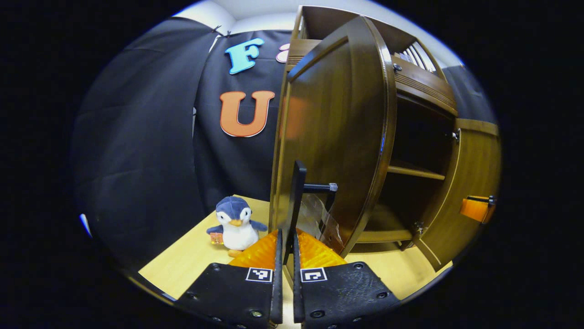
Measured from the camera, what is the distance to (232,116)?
636 mm

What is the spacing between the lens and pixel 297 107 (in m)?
0.218

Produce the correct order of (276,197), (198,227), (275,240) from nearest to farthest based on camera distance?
(275,240) < (276,197) < (198,227)

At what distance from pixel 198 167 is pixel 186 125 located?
275mm

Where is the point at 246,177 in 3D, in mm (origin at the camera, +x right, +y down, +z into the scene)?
(-228, 64, 740)

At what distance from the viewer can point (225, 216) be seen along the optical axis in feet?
0.930

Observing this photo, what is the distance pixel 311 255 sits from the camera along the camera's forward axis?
0.087 meters

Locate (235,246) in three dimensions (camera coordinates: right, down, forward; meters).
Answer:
(-0.145, 0.236, 0.315)

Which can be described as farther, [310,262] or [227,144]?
[227,144]

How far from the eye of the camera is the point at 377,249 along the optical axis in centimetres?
37.8

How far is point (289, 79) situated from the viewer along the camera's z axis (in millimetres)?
232

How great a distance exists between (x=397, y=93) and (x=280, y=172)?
1.094 feet

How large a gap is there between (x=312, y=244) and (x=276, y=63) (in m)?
0.859

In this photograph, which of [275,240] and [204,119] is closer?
[275,240]

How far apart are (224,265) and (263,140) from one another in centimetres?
67.0

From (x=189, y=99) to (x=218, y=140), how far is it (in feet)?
1.018

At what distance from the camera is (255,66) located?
1.925ft

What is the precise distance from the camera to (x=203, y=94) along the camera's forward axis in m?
0.585

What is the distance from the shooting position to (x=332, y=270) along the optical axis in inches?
2.45

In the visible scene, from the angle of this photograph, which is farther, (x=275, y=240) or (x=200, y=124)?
(x=200, y=124)

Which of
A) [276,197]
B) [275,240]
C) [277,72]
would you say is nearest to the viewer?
[275,240]

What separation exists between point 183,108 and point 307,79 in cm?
67.6

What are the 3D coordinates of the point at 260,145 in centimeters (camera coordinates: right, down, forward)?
(-14.4, -11.7, 69.6)
